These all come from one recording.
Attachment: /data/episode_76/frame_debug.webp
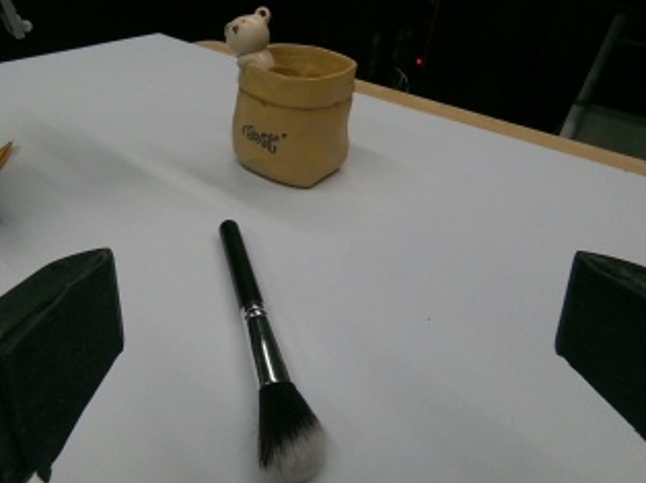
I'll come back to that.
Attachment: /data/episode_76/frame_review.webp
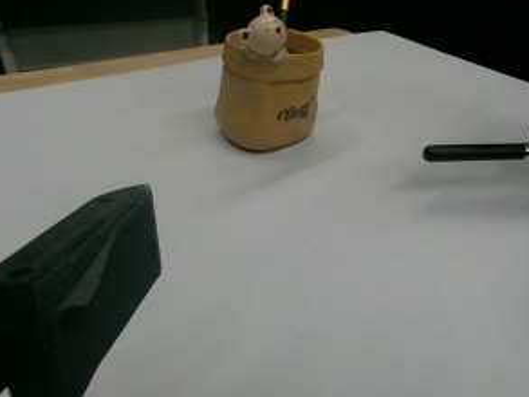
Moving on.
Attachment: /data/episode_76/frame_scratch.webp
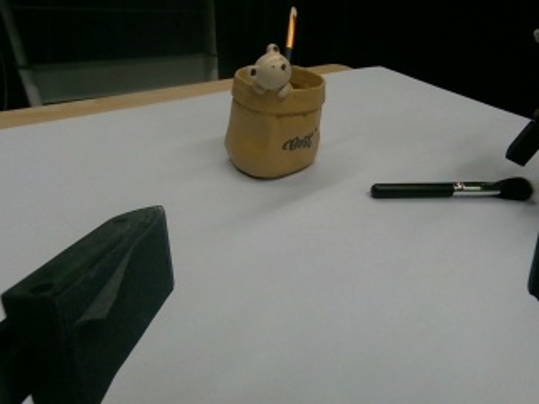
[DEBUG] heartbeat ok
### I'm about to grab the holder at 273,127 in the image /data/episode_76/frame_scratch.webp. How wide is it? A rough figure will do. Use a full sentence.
The holder at 273,127 in the image /data/episode_76/frame_scratch.webp measures 76 mm across.

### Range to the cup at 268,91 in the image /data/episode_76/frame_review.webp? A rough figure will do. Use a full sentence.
The cup at 268,91 in the image /data/episode_76/frame_review.webp lies at roughly 283 mm from the camera.

